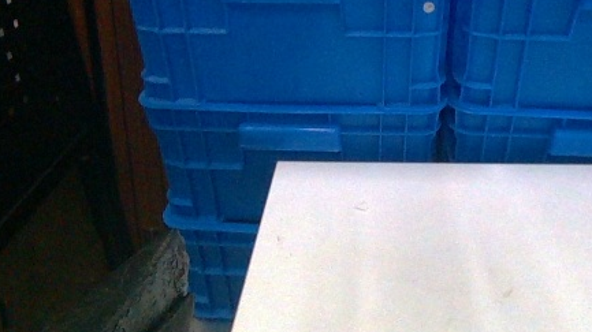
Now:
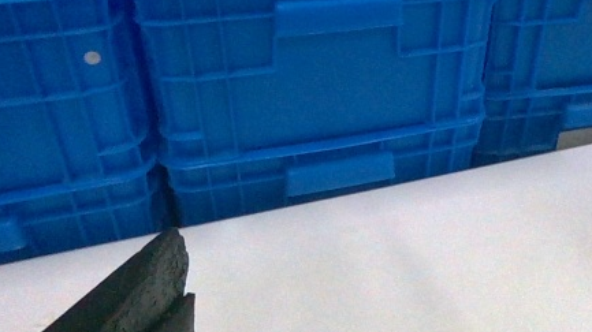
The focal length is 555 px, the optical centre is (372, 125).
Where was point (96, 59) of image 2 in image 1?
[431, 8]
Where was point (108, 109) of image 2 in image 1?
[427, 52]
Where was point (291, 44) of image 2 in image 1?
[590, 17]
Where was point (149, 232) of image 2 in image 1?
[427, 161]
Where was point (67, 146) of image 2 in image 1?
[389, 77]
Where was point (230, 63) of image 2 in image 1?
[533, 27]
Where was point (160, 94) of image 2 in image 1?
[467, 46]
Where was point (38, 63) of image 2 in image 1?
[391, 5]
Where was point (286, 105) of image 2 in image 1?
[569, 72]
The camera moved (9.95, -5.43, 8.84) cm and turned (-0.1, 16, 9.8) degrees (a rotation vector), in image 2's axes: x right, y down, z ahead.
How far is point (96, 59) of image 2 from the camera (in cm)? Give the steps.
Match in image 1: (431, 8)
Lens distortion: small
With the camera's turn undone = (431, 8) rotated by (0.1, -16, -9.8) degrees = (254, 10)
Shift in x = 254 - 96 = 158 px
Pixels from centre = 254 - 372 = -118 px
Depth = (focal length * move right - pixels from centre * move ahead) / shift = (555 * 9.95 - (-118) * 8.84) / 158 = (5522.25 - (-1043.12)) / 158 = 6565.37 / 158 = 41.6 cm
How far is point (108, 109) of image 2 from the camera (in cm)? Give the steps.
Match in image 1: (427, 52)
Lens distortion: small
With the camera's turn undone = (427, 52) rotated by (0.1, -16, -9.8) degrees = (258, 55)
Shift in x = 258 - 108 = 150 px
Pixels from centre = 258 - 372 = -114 px
Depth = (focal length * move right - pixels from centre * move ahead) / shift = (555 * 9.95 - (-114) * 8.84) / 150 = (5522.25 - (-1007.76)) / 150 = 6530.01 / 150 = 43.5 cm
